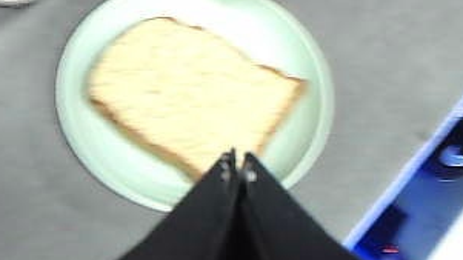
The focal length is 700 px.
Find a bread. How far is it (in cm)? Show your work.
Location: (169, 80)
Edges: (111, 44), (266, 140)
Apparent size = √((266 − 111)² + (140 − 44)²) = 182 px
Actual size ≈ 14.1 cm
Distance from the camera = focal length × actual size / apparent size = 700 × 14.1 / 182 = 54.2 cm
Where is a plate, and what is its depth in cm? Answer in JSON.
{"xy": [248, 19], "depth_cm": 58.2}
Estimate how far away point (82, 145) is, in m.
0.51
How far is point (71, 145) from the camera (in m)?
0.51
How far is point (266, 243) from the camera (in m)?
0.09
